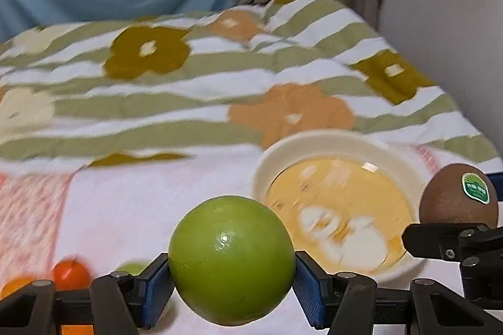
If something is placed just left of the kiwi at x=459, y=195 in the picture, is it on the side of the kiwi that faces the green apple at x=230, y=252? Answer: yes
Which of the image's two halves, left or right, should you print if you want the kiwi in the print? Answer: right
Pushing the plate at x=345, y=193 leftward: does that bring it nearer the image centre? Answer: yes
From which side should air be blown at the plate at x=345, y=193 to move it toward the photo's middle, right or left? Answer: right
